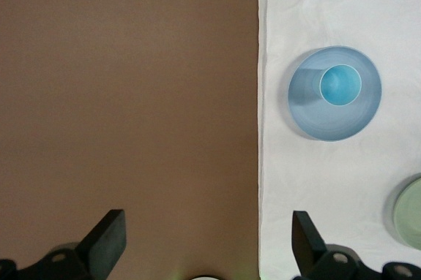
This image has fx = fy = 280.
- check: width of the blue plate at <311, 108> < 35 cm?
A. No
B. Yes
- B. Yes
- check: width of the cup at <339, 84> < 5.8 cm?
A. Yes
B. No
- B. No
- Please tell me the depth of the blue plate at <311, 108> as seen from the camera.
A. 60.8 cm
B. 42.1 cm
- A. 60.8 cm
